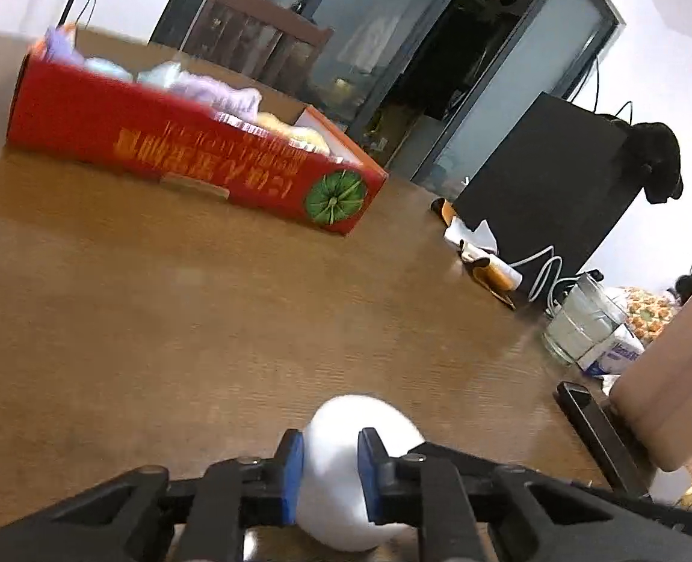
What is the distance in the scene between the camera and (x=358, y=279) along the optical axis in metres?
0.37

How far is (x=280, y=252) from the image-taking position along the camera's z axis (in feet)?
1.10

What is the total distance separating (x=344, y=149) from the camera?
47.4 cm

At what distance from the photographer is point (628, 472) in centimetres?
35.9

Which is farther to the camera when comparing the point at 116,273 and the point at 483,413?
the point at 483,413

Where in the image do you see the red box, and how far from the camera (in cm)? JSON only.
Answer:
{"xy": [191, 160], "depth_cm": 32.4}

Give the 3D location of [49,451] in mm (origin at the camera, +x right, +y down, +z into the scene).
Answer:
(-102, 56, 122)

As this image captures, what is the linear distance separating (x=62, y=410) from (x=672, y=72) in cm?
362.8

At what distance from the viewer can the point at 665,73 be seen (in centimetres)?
236.5

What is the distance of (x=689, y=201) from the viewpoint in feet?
7.18

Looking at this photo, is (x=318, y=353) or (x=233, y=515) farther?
(x=318, y=353)

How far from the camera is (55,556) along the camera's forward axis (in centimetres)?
4.9

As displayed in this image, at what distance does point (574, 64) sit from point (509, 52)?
60.0 centimetres

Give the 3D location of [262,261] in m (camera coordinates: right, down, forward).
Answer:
(-0.058, -0.014, 0.309)

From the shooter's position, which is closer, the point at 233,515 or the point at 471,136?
the point at 233,515

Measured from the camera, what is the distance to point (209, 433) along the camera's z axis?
0.17m

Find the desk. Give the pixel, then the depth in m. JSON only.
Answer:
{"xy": [93, 320], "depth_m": 0.181}

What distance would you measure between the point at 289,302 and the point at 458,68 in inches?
131.06

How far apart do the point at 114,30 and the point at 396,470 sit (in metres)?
2.06
